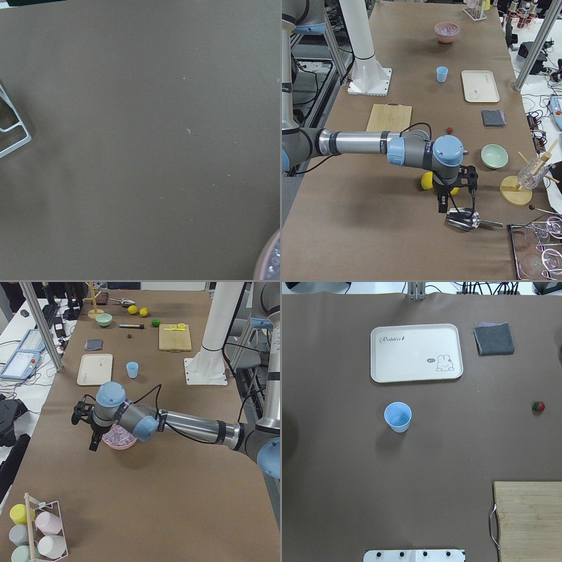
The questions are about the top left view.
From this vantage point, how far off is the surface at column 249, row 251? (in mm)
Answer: 399
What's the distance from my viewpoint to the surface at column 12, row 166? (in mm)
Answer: 429
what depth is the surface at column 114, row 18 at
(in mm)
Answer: 509
